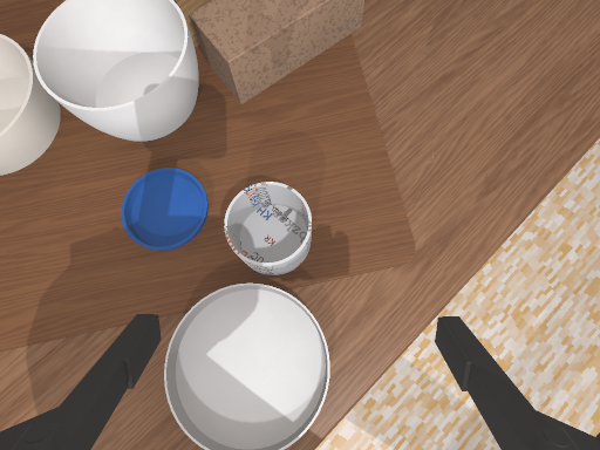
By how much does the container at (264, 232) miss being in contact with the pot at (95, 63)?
8.9 cm.
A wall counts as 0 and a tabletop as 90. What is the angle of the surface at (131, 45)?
18°.
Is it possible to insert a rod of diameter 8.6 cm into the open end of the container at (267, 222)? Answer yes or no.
No.
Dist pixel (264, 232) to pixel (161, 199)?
8.8 cm.
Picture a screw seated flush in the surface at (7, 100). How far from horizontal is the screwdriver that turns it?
90°.
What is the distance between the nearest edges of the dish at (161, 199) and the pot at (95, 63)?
2.8 cm.
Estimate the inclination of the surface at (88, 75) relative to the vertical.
17°.
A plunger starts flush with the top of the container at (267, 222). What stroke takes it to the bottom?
3.9 cm.
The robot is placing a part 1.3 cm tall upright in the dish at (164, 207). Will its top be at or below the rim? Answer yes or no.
No.
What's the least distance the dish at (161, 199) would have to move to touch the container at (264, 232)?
2.6 cm.
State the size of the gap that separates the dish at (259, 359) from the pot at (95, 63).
13.5 cm.
